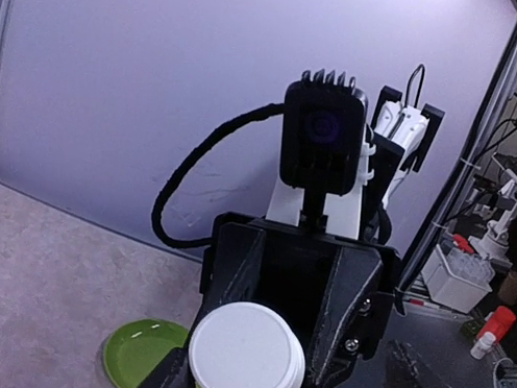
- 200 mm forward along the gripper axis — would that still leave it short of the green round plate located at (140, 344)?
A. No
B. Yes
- B
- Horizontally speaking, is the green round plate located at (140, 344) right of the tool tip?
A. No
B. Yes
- A
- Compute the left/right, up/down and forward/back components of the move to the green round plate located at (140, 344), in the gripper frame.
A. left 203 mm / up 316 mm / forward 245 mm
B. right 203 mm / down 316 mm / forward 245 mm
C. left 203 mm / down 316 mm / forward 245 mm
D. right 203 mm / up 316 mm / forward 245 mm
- C
